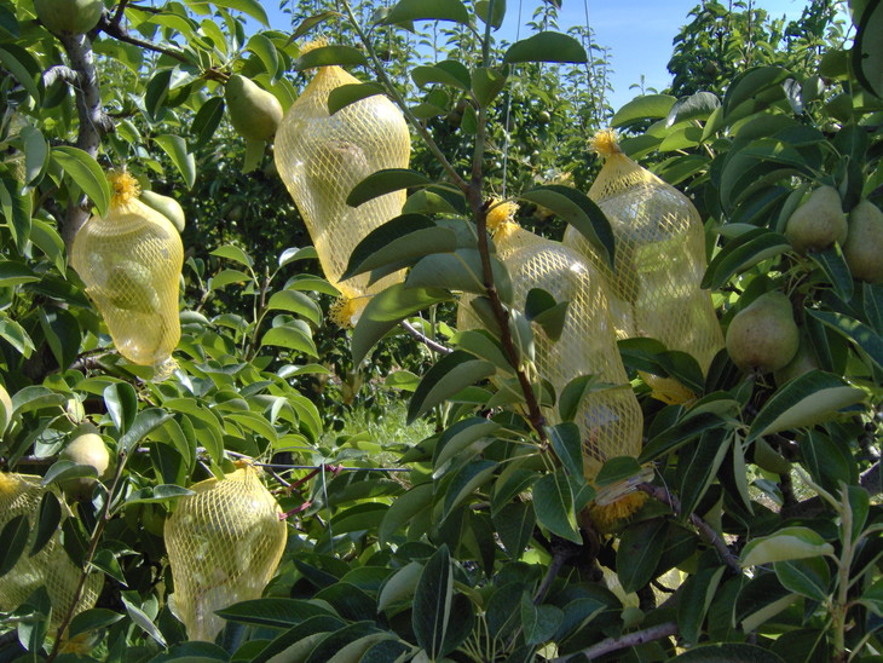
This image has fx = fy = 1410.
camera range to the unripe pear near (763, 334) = 111 centimeters
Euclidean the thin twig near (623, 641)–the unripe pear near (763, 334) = 27 centimeters
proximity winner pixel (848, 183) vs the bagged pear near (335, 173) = Pixel (848, 183)
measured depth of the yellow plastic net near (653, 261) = 122 centimeters
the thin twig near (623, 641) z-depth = 110 centimeters
